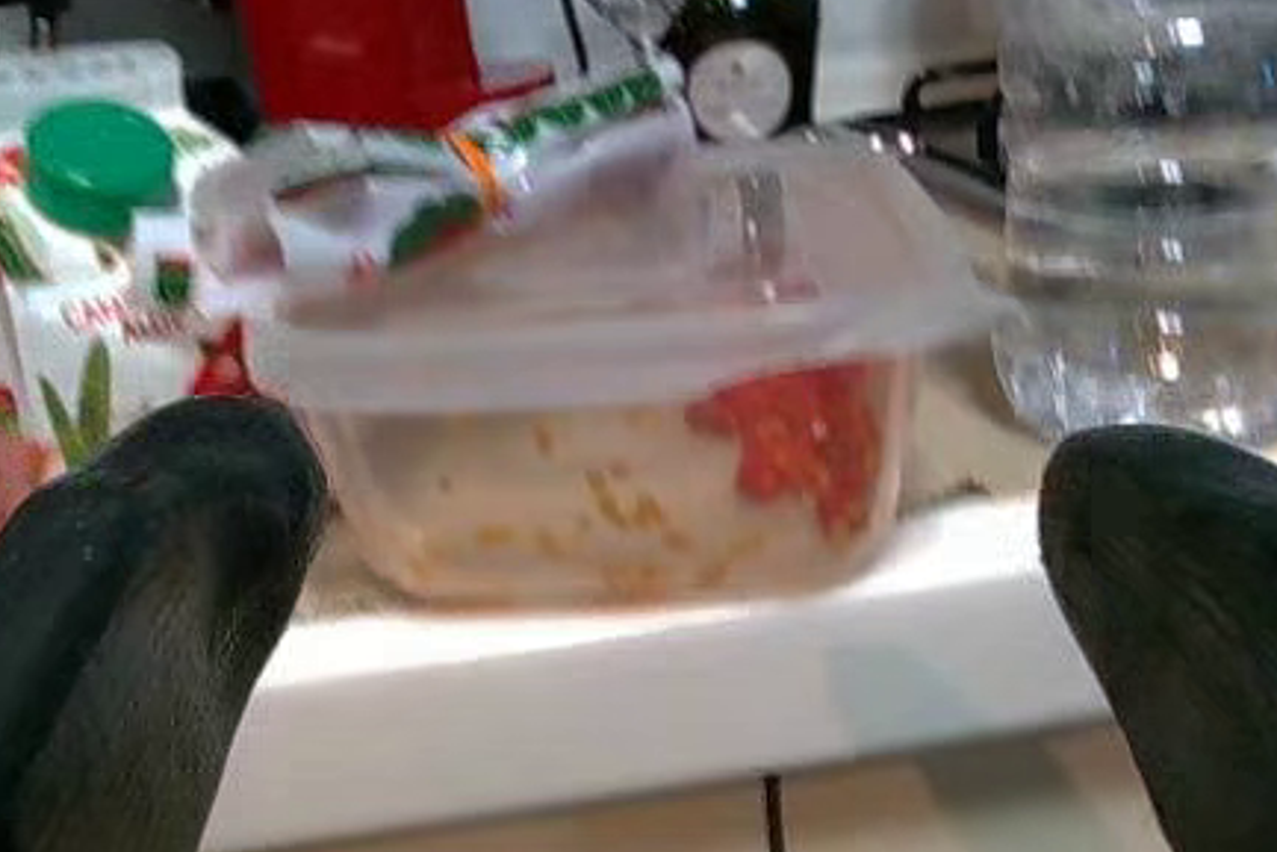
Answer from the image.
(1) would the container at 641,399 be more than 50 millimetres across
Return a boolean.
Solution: True
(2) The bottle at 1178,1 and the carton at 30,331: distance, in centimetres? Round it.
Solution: 22
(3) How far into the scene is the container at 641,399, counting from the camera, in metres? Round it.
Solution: 0.19
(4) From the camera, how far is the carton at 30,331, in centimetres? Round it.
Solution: 22
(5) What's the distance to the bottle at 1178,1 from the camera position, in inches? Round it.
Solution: 9
